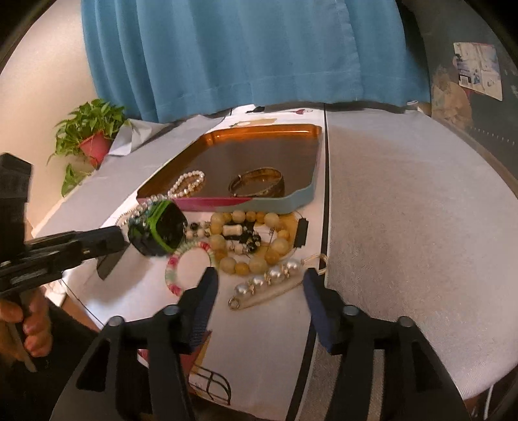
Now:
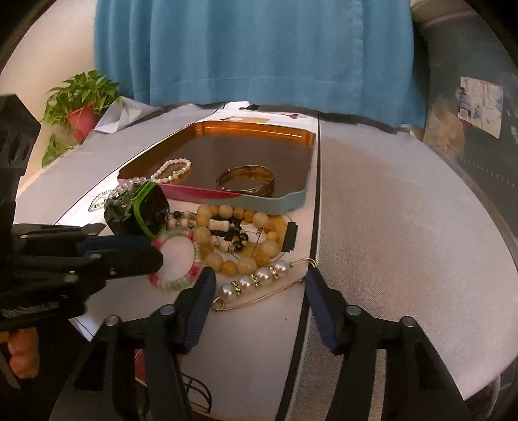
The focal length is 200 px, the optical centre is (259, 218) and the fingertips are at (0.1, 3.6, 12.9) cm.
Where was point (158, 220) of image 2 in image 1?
[179, 232]
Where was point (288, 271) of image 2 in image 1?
[299, 268]
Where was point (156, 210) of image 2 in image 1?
[176, 223]
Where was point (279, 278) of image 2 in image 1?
[291, 276]
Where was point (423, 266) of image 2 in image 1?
[438, 248]
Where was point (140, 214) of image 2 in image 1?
[157, 231]
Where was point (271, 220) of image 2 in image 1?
[281, 219]
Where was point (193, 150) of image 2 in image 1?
[206, 161]
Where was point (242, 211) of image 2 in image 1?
[254, 214]
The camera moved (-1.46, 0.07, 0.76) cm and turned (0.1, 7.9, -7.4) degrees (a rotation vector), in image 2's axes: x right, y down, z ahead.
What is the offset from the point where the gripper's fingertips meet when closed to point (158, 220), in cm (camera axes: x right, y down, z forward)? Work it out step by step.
Same point in image 1: (179, 232)
Lens distortion: too large to triangulate
Depth by eye ≈ 15.6 cm
Right of the camera ≈ -8.7 cm
Down from the camera ≈ 0.1 cm
Offset = (right, down, depth) - fingertips = (-8.7, 0.1, 15.6) - (0.1, 3.6, 12.9) = (-8.8, -3.5, 2.7) cm
Between the fingers? no
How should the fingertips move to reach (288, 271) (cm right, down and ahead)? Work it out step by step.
Same point in image 1: (299, 268)
Lens distortion: small
Corrected for the turn = (299, 268) rotated by (-0.1, -7.9, 7.4) degrees = (264, 270)
Parallax in x = 264 - 288 = -24 px
Pixels from centre = 264 - 259 = 5 px
Depth = (focal length · move right - pixels from centre · move ahead) / parallax = (200 · (-1.46) - 5 · 0.76) / (-24) = (-292 - 3.8) / (-24) = -295.8 / (-24) = 12.3 cm
Right of the camera = (x - centre x) · depth / focal length = (288 - 259) · 12.3 / 200 = 1.8 cm
Down from the camera = (y - centre y) · depth / focal length = (271 - 218) · 12.3 / 200 = 3.3 cm
Offset = (right, down, depth) - fingertips = (1.8, 3.3, 12.3) - (0.1, 3.6, 12.9) = (1.7, -0.3, -0.6) cm
Between the fingers? yes
